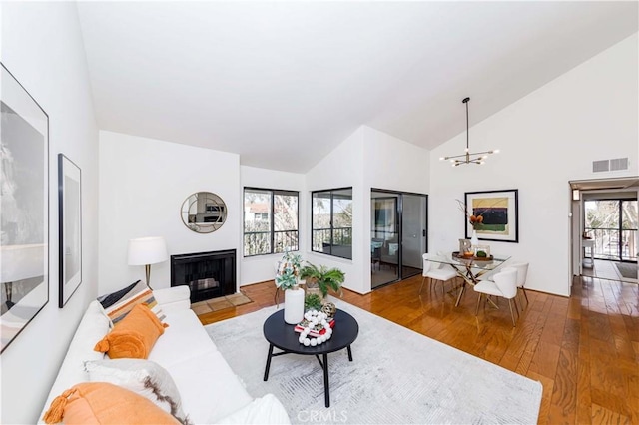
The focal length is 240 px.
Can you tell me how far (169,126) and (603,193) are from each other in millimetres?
9658

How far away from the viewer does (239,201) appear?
4492 millimetres

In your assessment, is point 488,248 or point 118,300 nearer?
point 118,300

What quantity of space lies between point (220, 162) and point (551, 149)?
587 cm

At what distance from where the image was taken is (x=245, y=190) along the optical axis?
16.3 feet

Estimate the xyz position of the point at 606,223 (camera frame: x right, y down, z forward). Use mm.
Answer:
(8198, 328, 6973)

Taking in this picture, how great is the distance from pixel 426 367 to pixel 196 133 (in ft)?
13.4

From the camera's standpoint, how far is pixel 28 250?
98 cm

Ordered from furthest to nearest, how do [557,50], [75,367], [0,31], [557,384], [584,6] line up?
[557,50] > [584,6] > [557,384] > [75,367] > [0,31]

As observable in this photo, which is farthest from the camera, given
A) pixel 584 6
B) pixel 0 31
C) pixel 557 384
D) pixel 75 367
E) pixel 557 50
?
pixel 557 50

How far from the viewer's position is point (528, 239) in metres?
4.61

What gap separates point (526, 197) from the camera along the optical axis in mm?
4629

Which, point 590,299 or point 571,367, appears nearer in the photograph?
point 571,367

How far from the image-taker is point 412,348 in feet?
8.64

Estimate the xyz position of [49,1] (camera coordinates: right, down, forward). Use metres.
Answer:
(-1.43, -1.12, 1.29)

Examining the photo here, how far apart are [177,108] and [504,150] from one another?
5.72 metres

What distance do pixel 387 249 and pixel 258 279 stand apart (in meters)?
2.77

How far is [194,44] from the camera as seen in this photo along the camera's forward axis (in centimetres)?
230

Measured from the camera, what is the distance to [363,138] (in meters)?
4.32

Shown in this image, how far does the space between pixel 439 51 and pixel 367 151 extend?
1.77 metres

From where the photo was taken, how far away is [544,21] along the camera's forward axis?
2889 millimetres

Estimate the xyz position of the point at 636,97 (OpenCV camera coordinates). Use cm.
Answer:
(474, -173, 365)

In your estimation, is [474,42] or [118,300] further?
[474,42]
